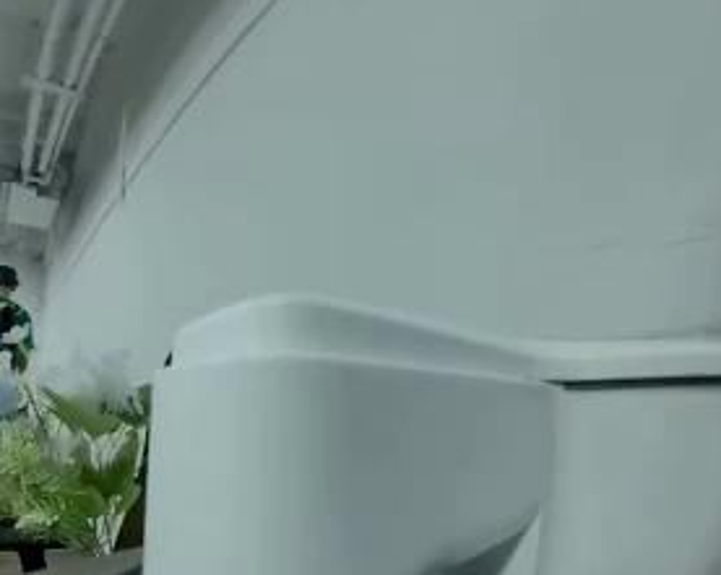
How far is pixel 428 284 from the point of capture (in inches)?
25.84

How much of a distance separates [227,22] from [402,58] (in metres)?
0.974

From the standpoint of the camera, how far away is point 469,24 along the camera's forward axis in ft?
2.220

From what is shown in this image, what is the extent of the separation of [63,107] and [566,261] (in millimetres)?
2797

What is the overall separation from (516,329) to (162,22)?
2499 millimetres

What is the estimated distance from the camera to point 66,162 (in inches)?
133.57

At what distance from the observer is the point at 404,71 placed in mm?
759

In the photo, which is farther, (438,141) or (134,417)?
(438,141)

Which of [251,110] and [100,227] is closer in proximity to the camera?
[251,110]

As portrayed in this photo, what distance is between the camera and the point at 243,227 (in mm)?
1051

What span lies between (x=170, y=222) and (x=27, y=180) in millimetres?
2711

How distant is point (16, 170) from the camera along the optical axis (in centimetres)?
282.2

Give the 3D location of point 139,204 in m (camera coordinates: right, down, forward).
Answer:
(-1.066, -0.458, 1.755)

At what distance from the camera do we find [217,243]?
1.135 m

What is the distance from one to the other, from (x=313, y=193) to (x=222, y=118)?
2.043 ft

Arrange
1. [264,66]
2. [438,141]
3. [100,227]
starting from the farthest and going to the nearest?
[100,227] → [264,66] → [438,141]

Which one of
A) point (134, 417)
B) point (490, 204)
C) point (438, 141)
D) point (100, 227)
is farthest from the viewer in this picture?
point (100, 227)

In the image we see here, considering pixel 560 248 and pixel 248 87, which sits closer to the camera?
pixel 560 248

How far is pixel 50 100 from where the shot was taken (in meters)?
1.990

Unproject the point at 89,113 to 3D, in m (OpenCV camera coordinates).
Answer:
(-2.371, -1.781, 3.013)

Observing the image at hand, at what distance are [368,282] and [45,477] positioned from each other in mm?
623

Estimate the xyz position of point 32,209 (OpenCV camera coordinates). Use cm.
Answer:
(-327.4, -97.2, 313.0)

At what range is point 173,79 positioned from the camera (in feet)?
5.426
